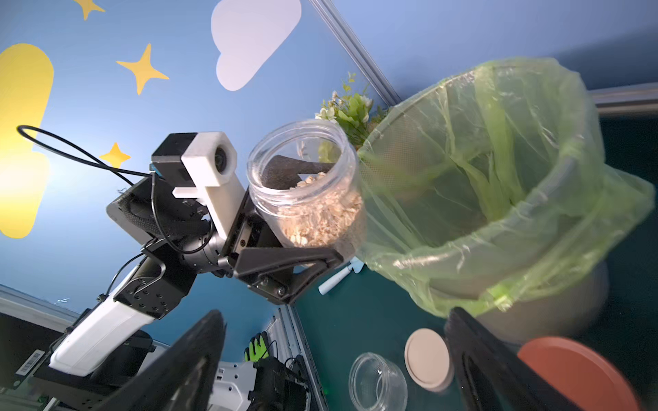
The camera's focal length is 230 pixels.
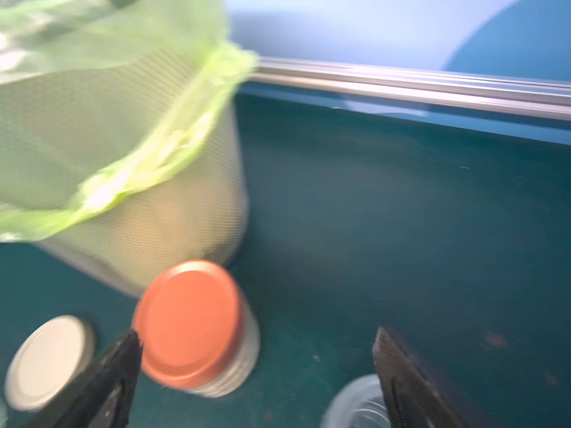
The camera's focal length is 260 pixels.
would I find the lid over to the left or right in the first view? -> Right.
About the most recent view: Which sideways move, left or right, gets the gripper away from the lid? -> Right.
